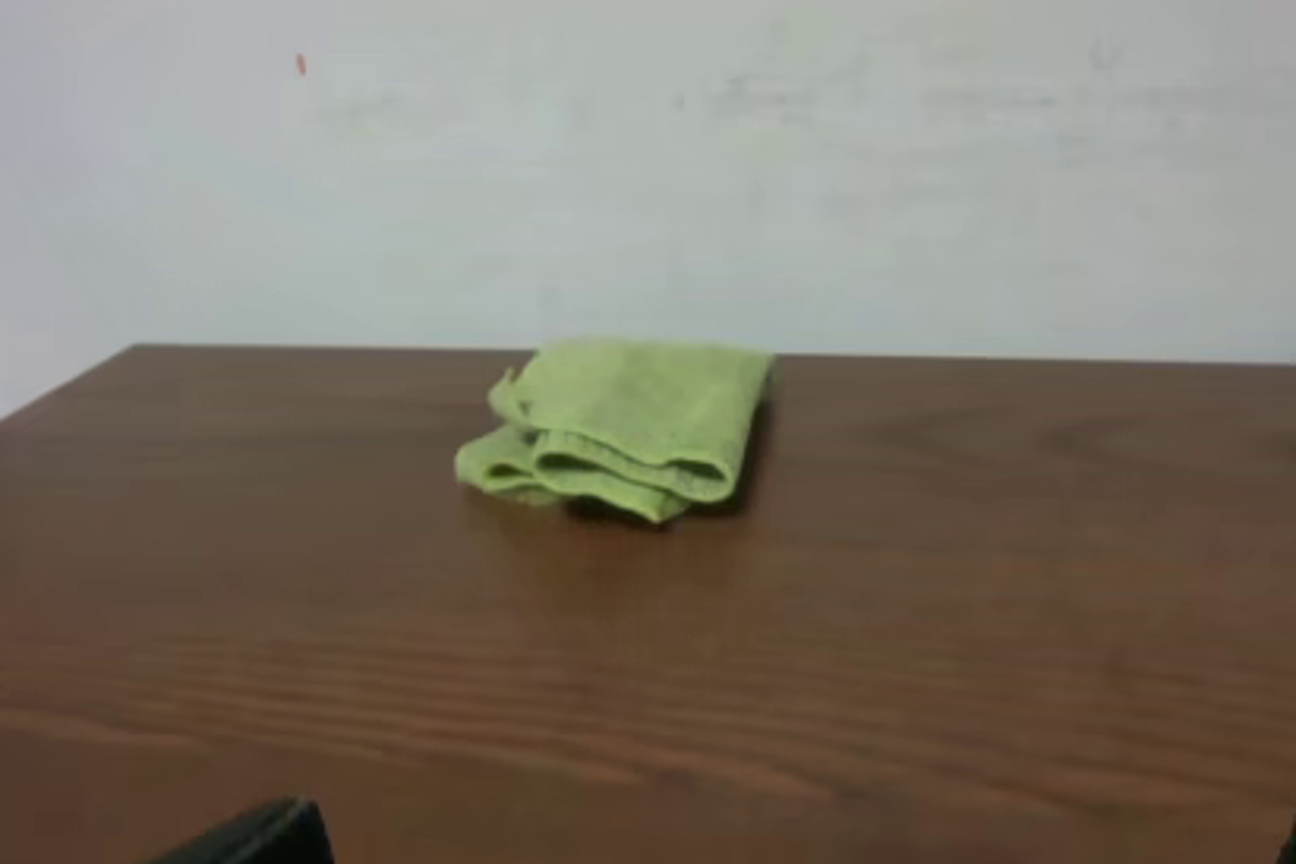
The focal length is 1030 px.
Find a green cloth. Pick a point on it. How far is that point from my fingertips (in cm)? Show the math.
Where the fingertips would meet: pixel (782, 860), depth ≈ 9.5 cm
Green cloth: pixel (629, 414), depth ≈ 48.1 cm
Ahead = object depth - fingertip depth = 48.1 - 9.5 = 38.6 cm
Right of the fingertips ≈ -7.6 cm
Down from the fingertips ≈ -7.3 cm
Distance = √(ahead² + right² + down²) = √(38.6² + (-7.6)² + (-7.3)²) = 40.0 cm
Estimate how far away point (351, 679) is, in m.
0.387
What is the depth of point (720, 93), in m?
0.592
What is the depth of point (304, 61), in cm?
62.0
